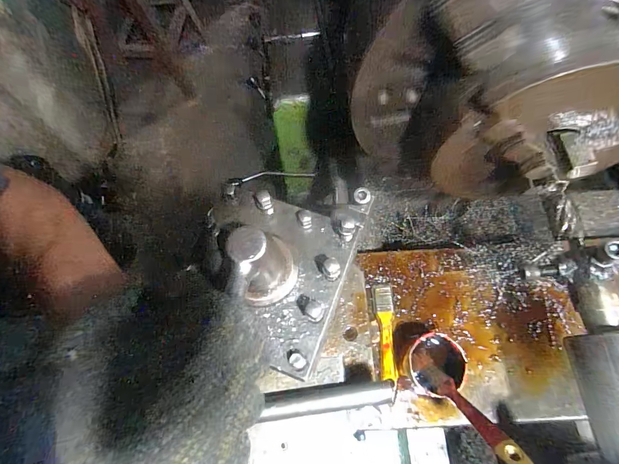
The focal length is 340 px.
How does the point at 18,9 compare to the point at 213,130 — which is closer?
the point at 18,9

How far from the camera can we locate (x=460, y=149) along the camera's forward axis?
35.9 centimetres

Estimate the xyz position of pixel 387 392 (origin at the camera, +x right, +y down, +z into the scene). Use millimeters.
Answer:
(75, 155, 327)

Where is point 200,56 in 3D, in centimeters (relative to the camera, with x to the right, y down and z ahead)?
(-55.8, -89.9, 172.8)

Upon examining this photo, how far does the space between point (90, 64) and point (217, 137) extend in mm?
583

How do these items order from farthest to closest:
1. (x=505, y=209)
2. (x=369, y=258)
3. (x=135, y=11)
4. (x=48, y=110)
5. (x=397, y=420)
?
1. (x=135, y=11)
2. (x=48, y=110)
3. (x=505, y=209)
4. (x=369, y=258)
5. (x=397, y=420)

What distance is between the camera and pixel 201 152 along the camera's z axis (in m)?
1.66

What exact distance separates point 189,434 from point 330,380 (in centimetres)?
22.3

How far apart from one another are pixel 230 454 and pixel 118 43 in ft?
6.01

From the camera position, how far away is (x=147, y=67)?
1.64 m

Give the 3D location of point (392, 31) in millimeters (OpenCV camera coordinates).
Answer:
(82, -197, 333)

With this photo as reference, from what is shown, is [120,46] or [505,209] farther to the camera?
[120,46]

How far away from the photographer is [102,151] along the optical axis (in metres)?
1.48

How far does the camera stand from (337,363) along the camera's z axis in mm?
353

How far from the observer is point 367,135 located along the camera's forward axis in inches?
18.19

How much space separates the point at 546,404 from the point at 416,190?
0.45 m

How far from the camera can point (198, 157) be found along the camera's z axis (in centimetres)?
165.0

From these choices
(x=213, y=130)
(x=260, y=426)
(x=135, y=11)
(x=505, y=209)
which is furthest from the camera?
(x=213, y=130)

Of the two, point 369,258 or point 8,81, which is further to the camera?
point 8,81

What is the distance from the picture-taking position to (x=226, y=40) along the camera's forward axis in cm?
173.9

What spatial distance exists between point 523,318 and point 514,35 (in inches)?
12.65

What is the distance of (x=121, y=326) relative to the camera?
0.18 m

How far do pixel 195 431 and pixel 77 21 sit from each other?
1670 millimetres
